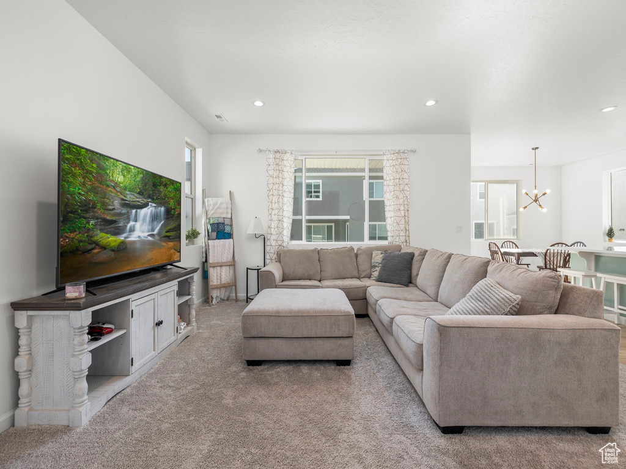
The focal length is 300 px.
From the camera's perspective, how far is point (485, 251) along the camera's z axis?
7.62 metres

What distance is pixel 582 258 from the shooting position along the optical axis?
423cm

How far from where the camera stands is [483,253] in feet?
25.1

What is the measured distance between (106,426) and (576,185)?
939 cm

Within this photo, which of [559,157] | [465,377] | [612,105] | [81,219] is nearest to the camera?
[465,377]

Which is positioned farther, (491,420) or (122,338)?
(122,338)

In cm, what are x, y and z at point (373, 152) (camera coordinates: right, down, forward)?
(103, -139, 519)

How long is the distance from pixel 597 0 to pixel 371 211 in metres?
3.53

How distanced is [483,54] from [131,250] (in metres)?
3.46

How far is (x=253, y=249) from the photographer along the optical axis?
16.7ft

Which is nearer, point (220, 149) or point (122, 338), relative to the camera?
point (122, 338)

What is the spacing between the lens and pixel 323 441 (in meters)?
1.56

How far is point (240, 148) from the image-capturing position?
5.07m

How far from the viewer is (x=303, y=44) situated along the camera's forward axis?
2.60 metres

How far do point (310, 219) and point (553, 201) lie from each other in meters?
6.47

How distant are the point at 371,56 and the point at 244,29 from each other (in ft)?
3.78

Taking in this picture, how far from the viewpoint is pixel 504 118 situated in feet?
14.3

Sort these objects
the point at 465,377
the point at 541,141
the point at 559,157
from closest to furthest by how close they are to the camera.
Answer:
the point at 465,377, the point at 541,141, the point at 559,157

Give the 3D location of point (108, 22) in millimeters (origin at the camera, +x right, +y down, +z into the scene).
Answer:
(-1560, -1620, 2326)

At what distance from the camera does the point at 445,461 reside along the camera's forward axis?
142 centimetres

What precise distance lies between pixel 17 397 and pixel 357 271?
358 centimetres

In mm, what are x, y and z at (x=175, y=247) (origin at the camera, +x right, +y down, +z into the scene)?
(-1426, 136, 3154)

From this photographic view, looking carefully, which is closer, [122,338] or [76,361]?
[76,361]
